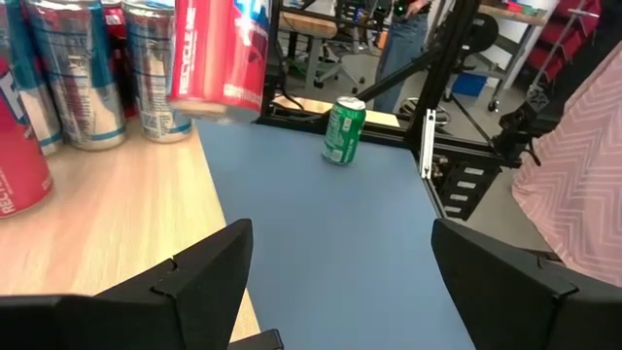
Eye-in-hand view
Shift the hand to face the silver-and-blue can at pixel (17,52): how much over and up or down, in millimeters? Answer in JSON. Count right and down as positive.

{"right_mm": -233, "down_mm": -65}

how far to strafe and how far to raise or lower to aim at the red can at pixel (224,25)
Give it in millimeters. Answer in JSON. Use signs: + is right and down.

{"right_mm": -71, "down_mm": -80}

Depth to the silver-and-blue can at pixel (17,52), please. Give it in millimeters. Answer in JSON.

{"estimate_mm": 234}

